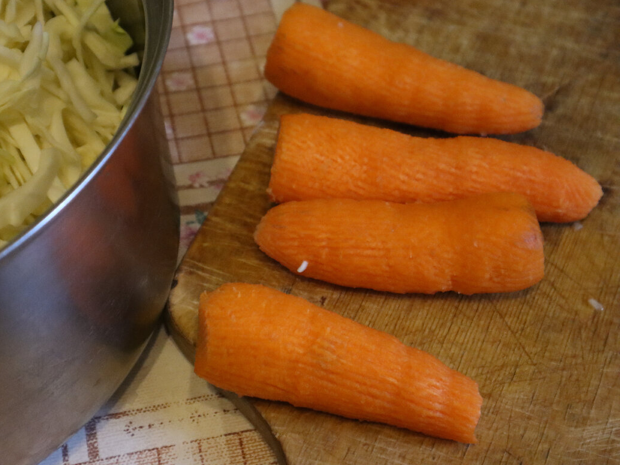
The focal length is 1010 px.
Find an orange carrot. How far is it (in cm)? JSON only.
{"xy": [419, 168], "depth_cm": 43.2}
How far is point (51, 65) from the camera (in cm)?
39.7
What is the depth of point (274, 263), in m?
0.430
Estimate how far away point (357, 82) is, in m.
0.462
